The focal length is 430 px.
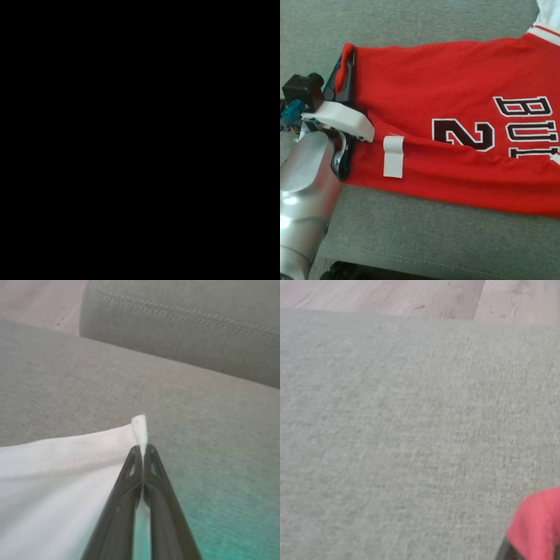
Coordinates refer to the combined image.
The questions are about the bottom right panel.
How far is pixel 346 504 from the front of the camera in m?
0.138

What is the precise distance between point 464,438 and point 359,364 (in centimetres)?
7.7

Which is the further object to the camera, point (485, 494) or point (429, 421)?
point (429, 421)

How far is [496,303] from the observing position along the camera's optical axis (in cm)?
127.4

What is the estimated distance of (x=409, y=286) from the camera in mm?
1376

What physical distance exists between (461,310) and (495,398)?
1.091m

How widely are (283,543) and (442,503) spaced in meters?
0.045

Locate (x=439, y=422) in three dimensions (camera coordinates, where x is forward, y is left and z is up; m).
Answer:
(0.170, -0.008, -0.001)

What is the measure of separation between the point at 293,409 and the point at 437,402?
5.5 cm

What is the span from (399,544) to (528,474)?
48 millimetres

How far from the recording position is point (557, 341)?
0.741 ft

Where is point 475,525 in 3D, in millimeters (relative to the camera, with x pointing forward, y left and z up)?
(123, -15, -30)

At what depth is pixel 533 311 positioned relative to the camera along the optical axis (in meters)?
1.215

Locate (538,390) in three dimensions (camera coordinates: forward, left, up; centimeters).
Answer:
(18.4, -5.0, 1.4)

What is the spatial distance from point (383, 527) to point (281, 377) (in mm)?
107

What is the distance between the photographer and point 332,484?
0.482 ft

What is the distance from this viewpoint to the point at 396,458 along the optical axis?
0.507 ft

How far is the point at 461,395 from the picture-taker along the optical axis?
7.31 inches

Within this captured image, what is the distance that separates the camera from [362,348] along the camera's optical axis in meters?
0.231
